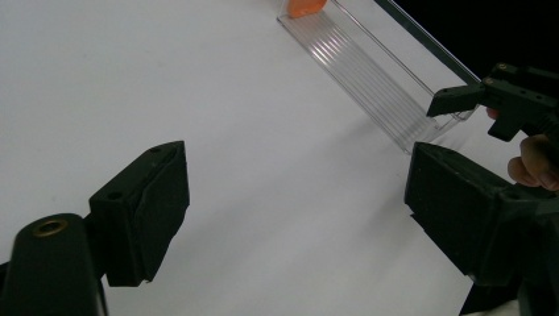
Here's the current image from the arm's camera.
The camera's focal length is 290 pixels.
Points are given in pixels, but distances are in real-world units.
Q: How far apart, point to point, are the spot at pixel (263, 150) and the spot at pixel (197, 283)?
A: roughly 0.127 metres
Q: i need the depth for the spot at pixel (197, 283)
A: roughly 0.198 metres
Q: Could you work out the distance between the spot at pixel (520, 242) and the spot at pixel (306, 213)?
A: roughly 0.193 metres
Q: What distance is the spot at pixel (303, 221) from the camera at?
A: roughly 0.249 metres
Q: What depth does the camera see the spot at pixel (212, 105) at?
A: roughly 0.279 metres
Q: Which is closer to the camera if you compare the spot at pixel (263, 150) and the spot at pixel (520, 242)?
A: the spot at pixel (520, 242)
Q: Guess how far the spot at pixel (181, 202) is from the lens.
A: roughly 0.094 metres
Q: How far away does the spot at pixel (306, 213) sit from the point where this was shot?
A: roughly 0.254 metres
